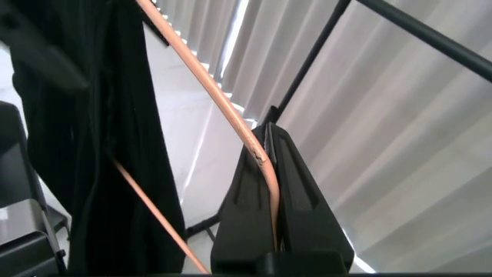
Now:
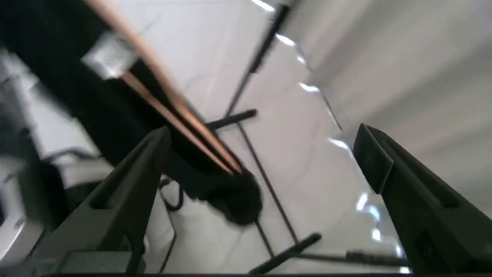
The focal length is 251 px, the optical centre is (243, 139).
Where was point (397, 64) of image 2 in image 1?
[366, 144]
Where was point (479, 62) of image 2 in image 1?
[433, 137]
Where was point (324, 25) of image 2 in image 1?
[295, 118]
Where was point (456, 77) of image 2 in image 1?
[420, 150]
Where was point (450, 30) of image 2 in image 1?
[402, 114]
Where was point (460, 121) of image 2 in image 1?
[437, 188]
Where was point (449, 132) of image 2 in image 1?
[431, 199]
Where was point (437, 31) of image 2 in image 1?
[391, 115]
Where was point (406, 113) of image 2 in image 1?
[387, 186]
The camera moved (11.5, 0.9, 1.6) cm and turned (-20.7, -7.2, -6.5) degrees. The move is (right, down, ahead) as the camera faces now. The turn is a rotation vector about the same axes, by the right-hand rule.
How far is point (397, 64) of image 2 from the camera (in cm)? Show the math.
Same point in image 1: (366, 144)
Lens distortion: small
Without the rotation = (366, 144) rotated by (20.7, 7.2, 6.5) degrees = (420, 65)
Disparity in x = 420 - 397 = 23 px
Pixels from centre = 420 - 243 = 177 px
Depth = (focal length * move right - pixels from centre * move ahead) / disparity = (251 * 11.5 - 177 * 1.6) / 23 = (2886.5 - 283.2) / 23 = 2603.3 / 23 = 113.2 cm
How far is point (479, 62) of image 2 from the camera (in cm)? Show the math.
Same point in image 1: (433, 137)
Lens distortion: too large to triangulate
Estimated depth ~ 86.3 cm
